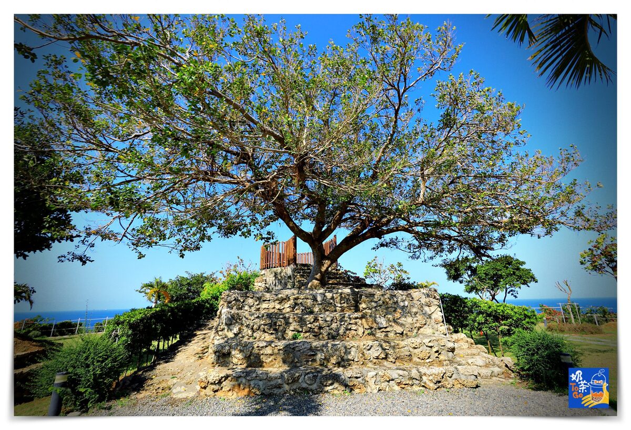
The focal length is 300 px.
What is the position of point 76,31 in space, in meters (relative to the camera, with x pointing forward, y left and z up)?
(4.11, 3.29, 2.52)

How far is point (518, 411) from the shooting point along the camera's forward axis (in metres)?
4.06

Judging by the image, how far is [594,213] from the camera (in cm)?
535

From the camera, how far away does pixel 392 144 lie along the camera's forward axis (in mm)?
7734

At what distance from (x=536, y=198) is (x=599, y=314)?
2.52 metres

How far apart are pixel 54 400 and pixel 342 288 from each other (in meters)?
5.43

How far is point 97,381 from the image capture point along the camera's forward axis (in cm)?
421

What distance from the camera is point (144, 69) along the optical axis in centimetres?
422

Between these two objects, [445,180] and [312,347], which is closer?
[312,347]

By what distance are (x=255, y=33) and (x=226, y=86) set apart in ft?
4.39

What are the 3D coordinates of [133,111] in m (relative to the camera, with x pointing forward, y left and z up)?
(4.70, 2.86, 1.62)

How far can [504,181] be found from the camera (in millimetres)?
7043

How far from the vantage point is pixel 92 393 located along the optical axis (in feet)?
13.4

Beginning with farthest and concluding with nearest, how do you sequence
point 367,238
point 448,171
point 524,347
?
point 367,238, point 448,171, point 524,347

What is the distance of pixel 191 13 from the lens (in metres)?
4.52

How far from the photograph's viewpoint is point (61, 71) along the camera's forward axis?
4.54 metres

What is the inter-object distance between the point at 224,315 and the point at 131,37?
5074 mm

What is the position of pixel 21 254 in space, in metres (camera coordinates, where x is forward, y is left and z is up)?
(4.34, 4.26, -0.58)

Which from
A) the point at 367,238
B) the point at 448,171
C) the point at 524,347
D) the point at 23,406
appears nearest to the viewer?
the point at 23,406

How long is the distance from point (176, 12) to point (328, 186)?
4.18 m

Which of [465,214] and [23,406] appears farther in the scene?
[465,214]

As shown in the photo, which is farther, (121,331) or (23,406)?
(121,331)

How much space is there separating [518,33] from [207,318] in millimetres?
12115
